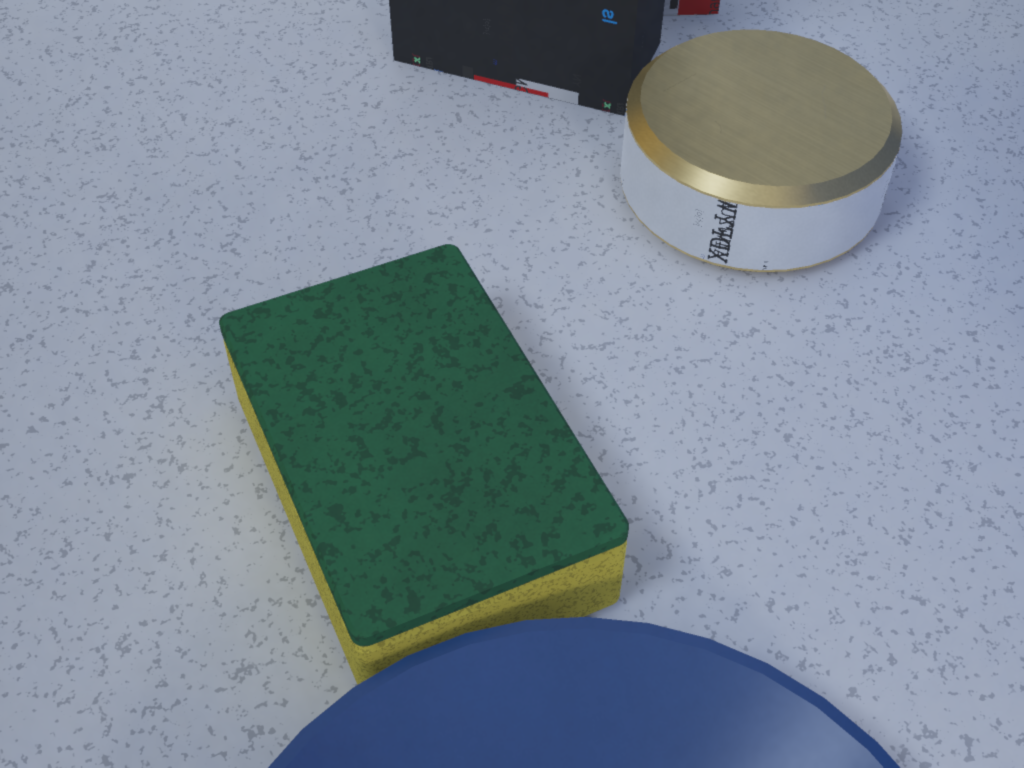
The scene depth at the sponge at pixel [421, 459] is 0.305 m.
Of the can at pixel [758, 150] and the spot at [439, 579], nearest the camera position is the spot at [439, 579].
The depth of the spot at [779, 34] is 0.415 m.
Along the camera's viewing axis, the spot at [234, 240] is 0.402 m out.
Comparing the spot at [483, 545] with the spot at [598, 17], the nearer to the camera is the spot at [483, 545].
Taking the spot at [398, 641] as the reference, the spot at [974, 397] is farther away by 0.080 m.
